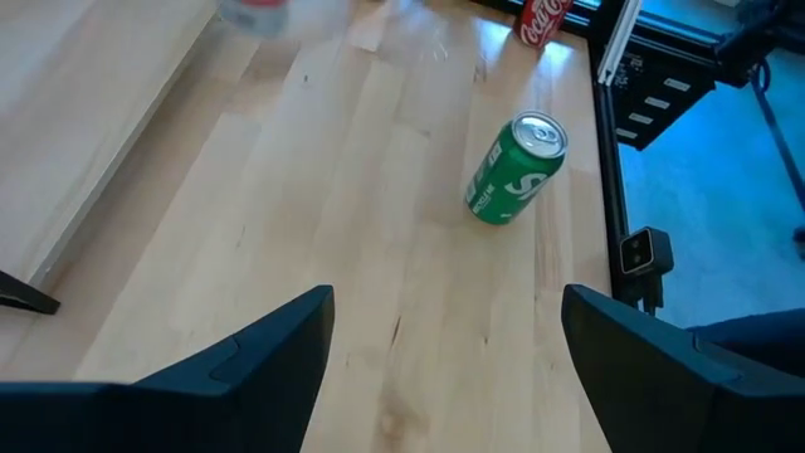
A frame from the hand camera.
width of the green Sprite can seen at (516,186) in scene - 62 mm
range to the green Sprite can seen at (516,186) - 387 mm
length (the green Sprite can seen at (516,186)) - 126 mm
